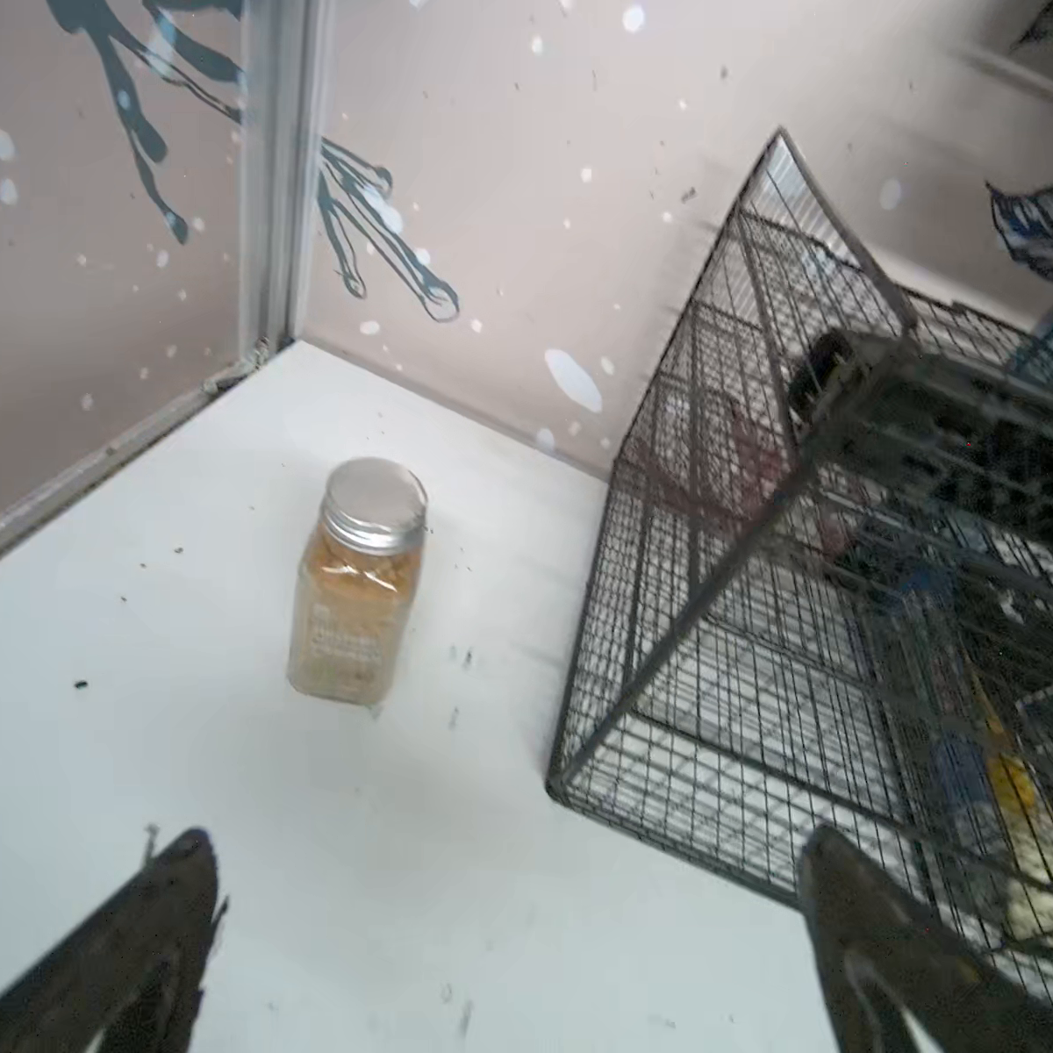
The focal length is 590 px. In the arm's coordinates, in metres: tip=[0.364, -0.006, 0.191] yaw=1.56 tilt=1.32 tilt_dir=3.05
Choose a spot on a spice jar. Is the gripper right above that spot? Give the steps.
Spice jar: at (359, 584)
Going straight down, the gripper lands: below the picture
Offset right in the picture ≈ -0.029 m
Offset up in the picture ≈ 0.131 m
Picture right, in the arm's axes = (cos(yaw), sin(yaw)) = (cos(1.56), sin(1.56)) = (0.011, 1.000)
Picture up, in the arm's axes = (-sin(yaw), cos(yaw)) = (-1.000, 0.011)
Move = offset right × picture right + offset up × picture up = -0.029 × (0.011, 1.000) + 0.131 × (-1.000, 0.011) = (-0.131, -0.028) m
New position = tip + move = (0.364, -0.006) + (-0.131, -0.028) = (0.233, -0.034) m
Distance to move = √((-0.131)² + (-0.028)²) = 0.134 m
Lined up (within 0.02 m)? 0.134 ≥ 0.02, so no
